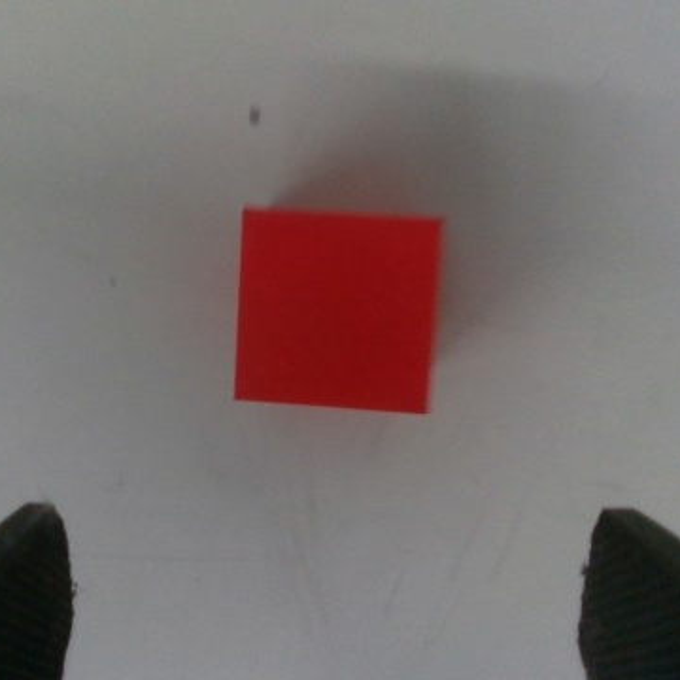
Input: Test: the red cube width greater than 3cm?
Output: yep
